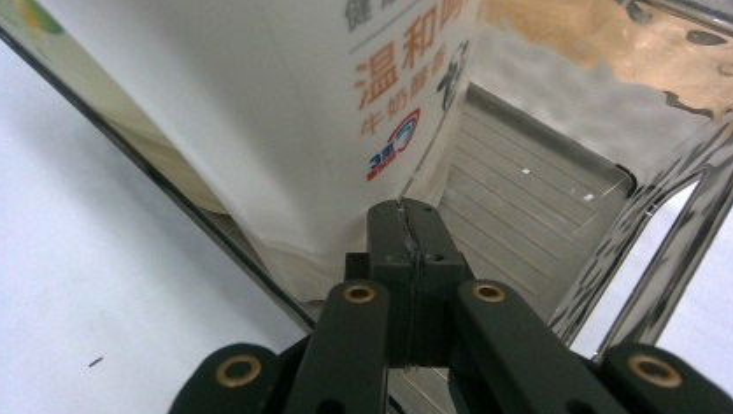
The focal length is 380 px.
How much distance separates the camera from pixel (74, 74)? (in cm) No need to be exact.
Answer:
I'd say 10 cm.
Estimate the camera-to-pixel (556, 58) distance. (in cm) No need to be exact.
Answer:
17 cm.
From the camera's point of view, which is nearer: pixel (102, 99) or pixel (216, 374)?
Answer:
Closer: pixel (216, 374)
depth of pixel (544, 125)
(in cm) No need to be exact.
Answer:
The camera is 20 cm from pixel (544, 125).
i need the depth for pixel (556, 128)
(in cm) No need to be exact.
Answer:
Estimated at 19 cm.
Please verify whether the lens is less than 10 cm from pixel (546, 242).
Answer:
No.
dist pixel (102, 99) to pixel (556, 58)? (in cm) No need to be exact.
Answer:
I get 17 cm.
